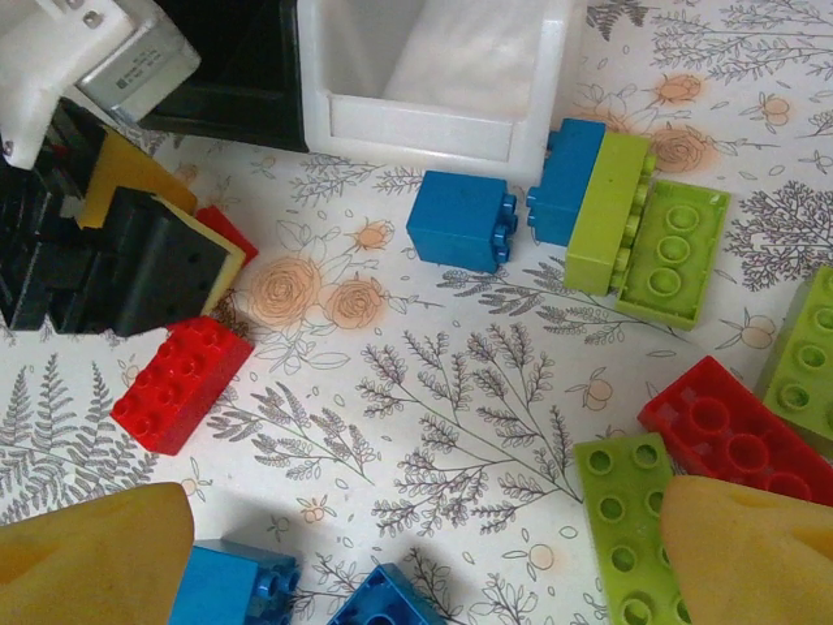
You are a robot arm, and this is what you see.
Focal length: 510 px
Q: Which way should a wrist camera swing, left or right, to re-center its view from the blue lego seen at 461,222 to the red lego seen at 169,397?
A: left
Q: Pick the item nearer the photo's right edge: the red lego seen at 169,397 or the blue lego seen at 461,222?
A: the blue lego
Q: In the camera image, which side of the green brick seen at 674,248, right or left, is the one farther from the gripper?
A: right
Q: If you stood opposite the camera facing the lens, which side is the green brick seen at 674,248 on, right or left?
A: left
